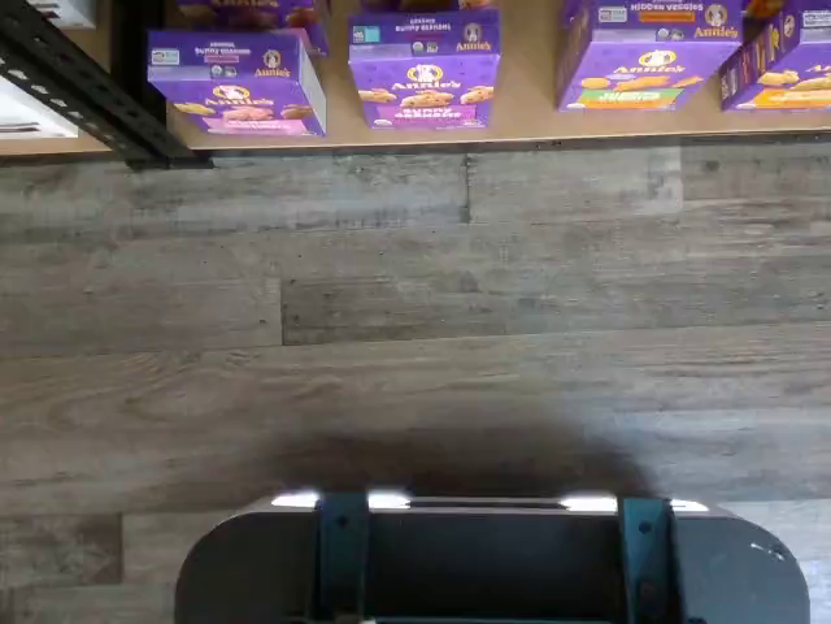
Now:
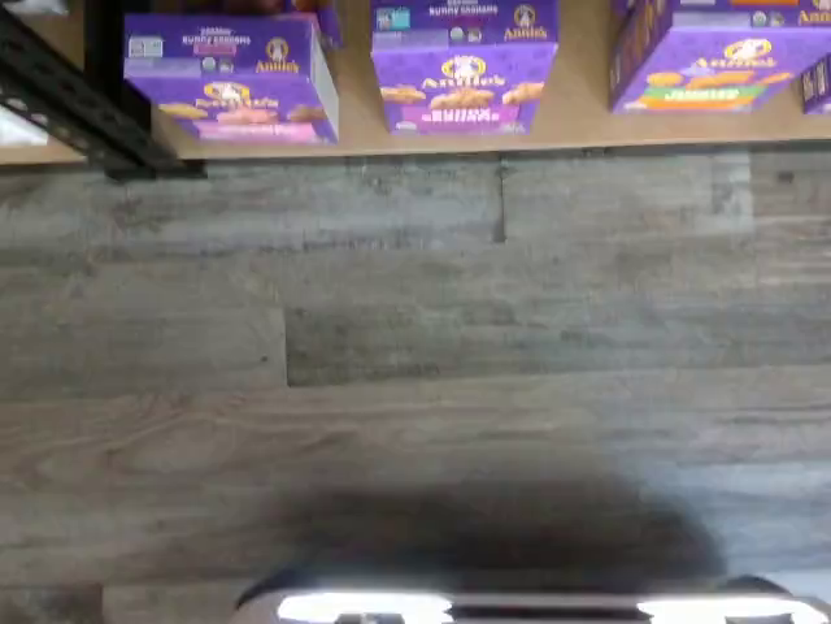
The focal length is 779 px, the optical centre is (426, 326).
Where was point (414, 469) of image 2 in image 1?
[391, 416]
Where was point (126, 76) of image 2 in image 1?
[149, 80]
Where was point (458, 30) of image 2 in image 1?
[419, 44]
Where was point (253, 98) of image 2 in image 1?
[253, 98]
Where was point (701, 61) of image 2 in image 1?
[622, 69]
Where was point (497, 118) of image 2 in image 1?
[459, 116]
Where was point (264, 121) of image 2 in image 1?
[262, 118]
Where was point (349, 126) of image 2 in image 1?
[335, 123]
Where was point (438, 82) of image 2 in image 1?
[405, 85]
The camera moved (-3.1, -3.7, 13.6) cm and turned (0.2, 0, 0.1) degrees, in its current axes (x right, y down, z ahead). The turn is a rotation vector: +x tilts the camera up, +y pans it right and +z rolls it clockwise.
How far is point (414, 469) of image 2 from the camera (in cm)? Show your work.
Match in image 1: (391, 416)
Lens distortion: small
Corrected for the turn = (391, 416) rotated by (-0.2, 0, -0.1) degrees = (391, 419)
Shift in y = 419 - 469 = -50 px
Pixels from centre = 419 - 326 = 93 px
Depth = (focal length * move down - pixels from centre * move ahead) / shift = (779 * (-3.7) - 93 * 13.6) / (-50) = (-2882.3 - 1264.8) / (-50) = -4147.1 / (-50) = 82.9 cm
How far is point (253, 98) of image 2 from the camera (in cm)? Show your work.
Match in image 1: (253, 98)
Lens distortion: small
Corrected for the turn = (253, 98) rotated by (-0.2, 0, -0.1) degrees = (253, 101)
Shift in y = 101 - 98 = 3 px, too small to triangulate
Estimated depth ~ 62.7 cm
